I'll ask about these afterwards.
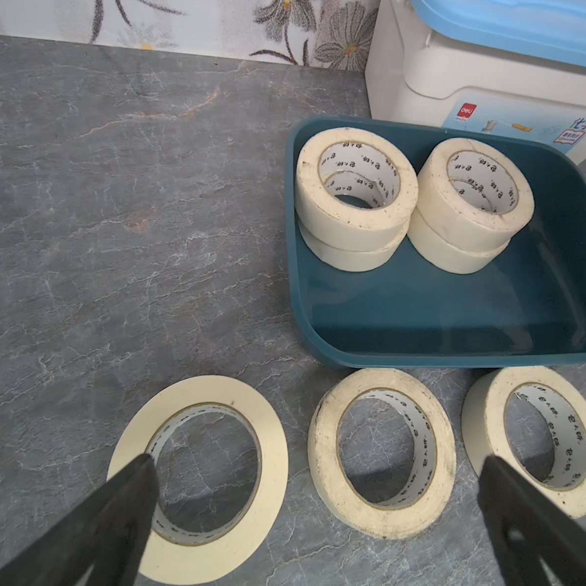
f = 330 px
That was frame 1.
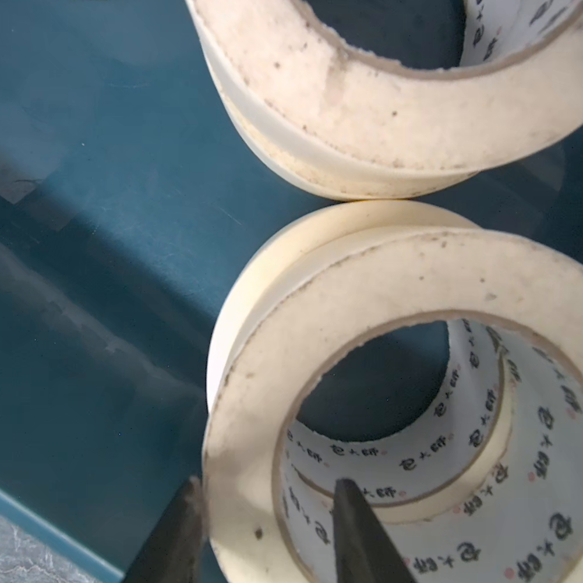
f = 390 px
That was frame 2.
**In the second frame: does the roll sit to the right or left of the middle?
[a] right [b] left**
[a]

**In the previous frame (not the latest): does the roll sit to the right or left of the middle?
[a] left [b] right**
[b]

